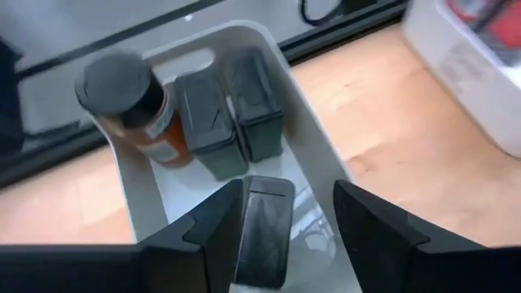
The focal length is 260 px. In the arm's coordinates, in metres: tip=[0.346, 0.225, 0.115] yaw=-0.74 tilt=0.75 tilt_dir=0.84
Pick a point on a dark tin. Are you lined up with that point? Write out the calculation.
Dark tin: at (264, 228)
Where the gripper would land, going straight down: (282, 209)
Gap right in the picture ≈ -0.009 m
Gap up in the picture ≈ -0.010 m
Picture right, in the arm's axes = (cos(yaw), sin(yaw)) = (cos(-0.74), sin(-0.74)) = (0.738, -0.674)
Picture up, in the arm's axes = (-sin(yaw), cos(yaw)) = (0.674, 0.738)
Move = gap right × picture right + gap up × picture up = -0.009 × (0.738, -0.674) + (-0.010) × (0.674, 0.738) = (-0.013, -0.001) m
Target = tip + move = (0.346, 0.225) + (-0.013, -0.001) = (0.333, 0.224) m
Length of the move = √((-0.013)² + (-0.001)²) = 0.013 m
Lined up (within 0.02 m)? 0.013 < 0.02, so yes
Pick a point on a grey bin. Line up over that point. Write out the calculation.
Grey bin: at (317, 155)
Where the gripper would land, going straight down: (282, 209)
Gap right in the picture ≈ 0.027 m
Gap up in the picture ≈ 0.043 m
Picture right, in the arm's axes = (cos(yaw), sin(yaw)) = (cos(-0.74), sin(-0.74)) = (0.738, -0.674)
Picture up, in the arm's axes = (-sin(yaw), cos(yaw)) = (0.674, 0.738)
Move = gap right × picture right + gap up × picture up = 0.027 × (0.738, -0.674) + 0.043 × (0.674, 0.738) = (0.049, 0.014) m
Target = tip + move = (0.346, 0.225) + (0.049, 0.014) = (0.395, 0.239) m
Length of the move = √(0.049² + 0.014²) = 0.051 m
Lined up before the move (within 0.02 m)? 0.051 ≥ 0.02, so no
